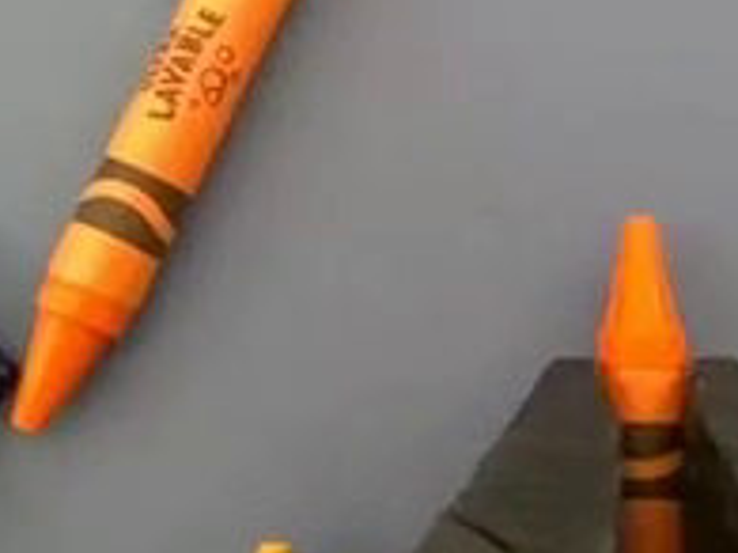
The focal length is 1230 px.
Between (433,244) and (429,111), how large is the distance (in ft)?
0.04

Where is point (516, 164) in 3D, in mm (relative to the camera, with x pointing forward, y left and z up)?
(115, -14, 11)

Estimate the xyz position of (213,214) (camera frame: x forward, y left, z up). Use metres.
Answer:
(0.117, 0.014, 0.006)

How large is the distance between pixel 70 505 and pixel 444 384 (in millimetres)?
35

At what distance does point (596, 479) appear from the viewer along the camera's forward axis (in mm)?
81

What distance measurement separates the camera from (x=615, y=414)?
9.5 centimetres

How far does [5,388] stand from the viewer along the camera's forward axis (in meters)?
0.12

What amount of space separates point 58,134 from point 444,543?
2.53 inches

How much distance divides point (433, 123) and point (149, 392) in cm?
3.6

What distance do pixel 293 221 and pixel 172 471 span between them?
0.081 feet

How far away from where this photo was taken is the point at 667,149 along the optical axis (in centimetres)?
11.4

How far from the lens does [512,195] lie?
114mm

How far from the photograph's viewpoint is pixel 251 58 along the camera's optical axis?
0.12 metres

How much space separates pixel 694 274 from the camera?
11.1 centimetres

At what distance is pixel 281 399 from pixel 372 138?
0.084 feet

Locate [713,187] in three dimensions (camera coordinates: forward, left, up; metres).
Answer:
(0.113, -0.032, 0.008)

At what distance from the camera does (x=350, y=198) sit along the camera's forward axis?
0.381 ft

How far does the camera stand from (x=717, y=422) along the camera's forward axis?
9.0 cm
